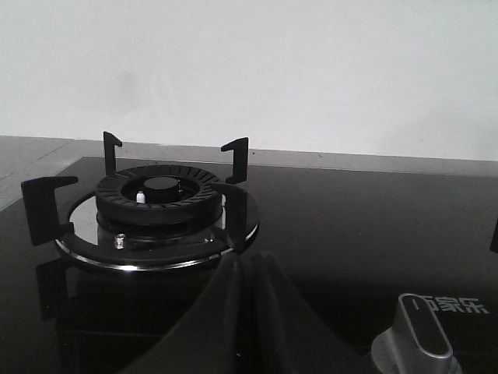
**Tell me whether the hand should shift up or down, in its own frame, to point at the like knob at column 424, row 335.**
Down

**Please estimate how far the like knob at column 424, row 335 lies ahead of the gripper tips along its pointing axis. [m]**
About 0.037 m

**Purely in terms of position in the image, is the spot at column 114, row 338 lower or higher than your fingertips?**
Lower

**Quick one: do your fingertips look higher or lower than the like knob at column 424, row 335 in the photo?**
Higher

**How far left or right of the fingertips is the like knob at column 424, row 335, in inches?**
3.1 in right

